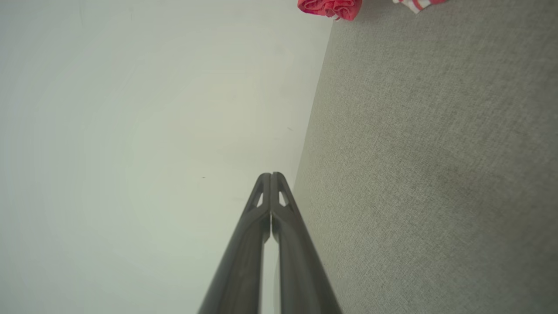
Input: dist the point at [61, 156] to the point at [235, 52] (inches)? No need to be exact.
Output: The distance is about 19 inches.
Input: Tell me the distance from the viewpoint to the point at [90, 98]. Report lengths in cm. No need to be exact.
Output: Close to 45 centimeters.
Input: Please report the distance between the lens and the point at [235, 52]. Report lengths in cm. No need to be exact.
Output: Maybe 46 centimeters.
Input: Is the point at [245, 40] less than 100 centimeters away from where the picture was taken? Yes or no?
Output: yes
